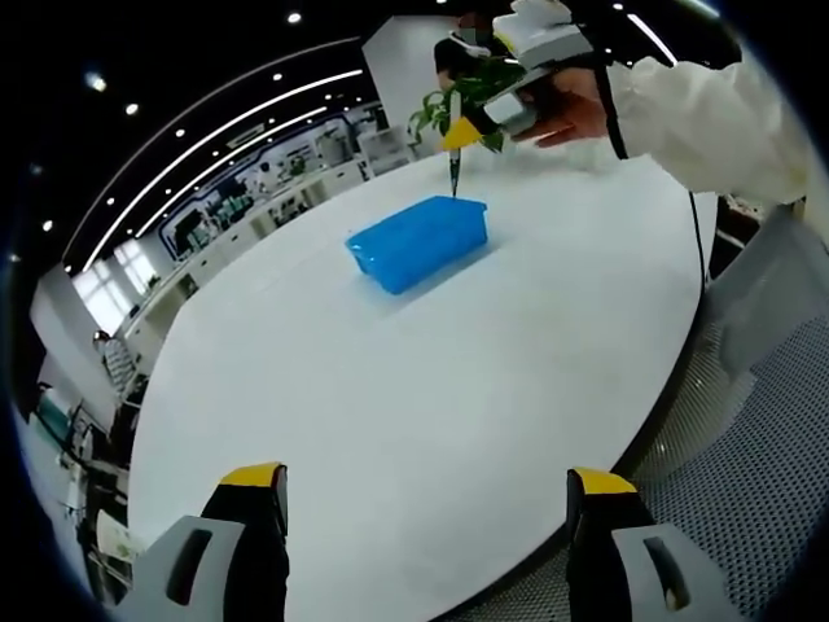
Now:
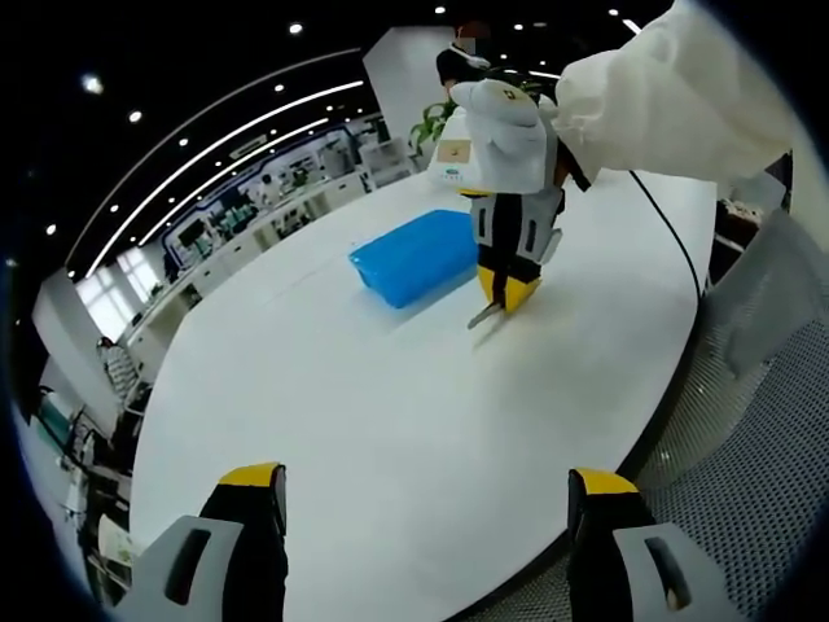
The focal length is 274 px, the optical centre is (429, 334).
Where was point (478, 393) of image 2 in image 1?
[477, 381]
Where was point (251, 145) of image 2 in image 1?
[249, 135]
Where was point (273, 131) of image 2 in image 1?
[271, 120]
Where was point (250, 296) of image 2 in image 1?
[247, 284]
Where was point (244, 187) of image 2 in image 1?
[241, 176]
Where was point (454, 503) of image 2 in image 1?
[451, 494]
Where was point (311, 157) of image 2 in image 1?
[309, 145]
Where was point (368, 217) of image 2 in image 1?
[366, 203]
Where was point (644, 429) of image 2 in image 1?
[645, 421]
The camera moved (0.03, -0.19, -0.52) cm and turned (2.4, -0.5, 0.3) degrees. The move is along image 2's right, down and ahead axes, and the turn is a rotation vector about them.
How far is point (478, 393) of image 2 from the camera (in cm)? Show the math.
Match in image 1: (477, 381)
Lens distortion: small
Without the rotation = (477, 381) rotated by (-2.4, 0.5, -0.3) degrees = (480, 393)
Shift in x = 480 − 478 = 2 px, too small to triangulate
Estimated depth ≈ 20.9 cm
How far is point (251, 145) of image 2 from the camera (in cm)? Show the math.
Match in image 1: (249, 135)
Lens distortion: too large to triangulate
Estimated depth ≈ 326.9 cm
